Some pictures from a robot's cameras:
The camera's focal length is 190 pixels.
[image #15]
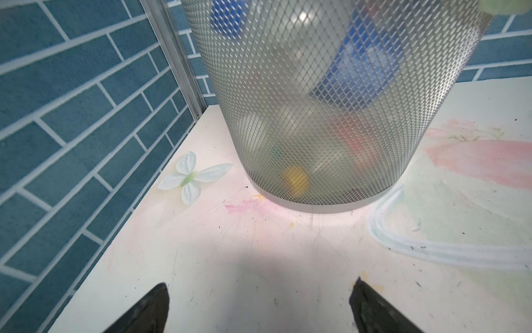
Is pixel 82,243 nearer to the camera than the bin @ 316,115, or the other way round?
bin @ 316,115
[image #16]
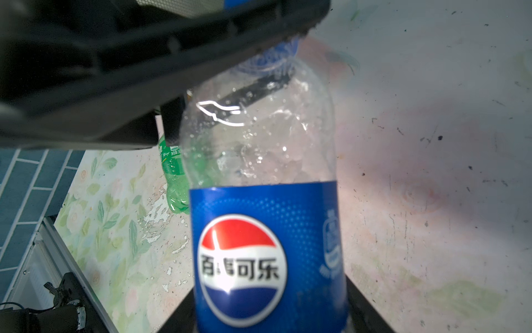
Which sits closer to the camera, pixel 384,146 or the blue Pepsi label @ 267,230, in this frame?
blue Pepsi label @ 267,230
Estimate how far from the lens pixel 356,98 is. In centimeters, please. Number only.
24.0
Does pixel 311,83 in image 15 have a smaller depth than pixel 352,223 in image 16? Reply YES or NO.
YES
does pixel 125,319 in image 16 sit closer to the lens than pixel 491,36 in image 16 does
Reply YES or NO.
NO
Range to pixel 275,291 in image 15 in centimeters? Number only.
16.8
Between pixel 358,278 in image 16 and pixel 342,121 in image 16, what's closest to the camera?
pixel 358,278 in image 16
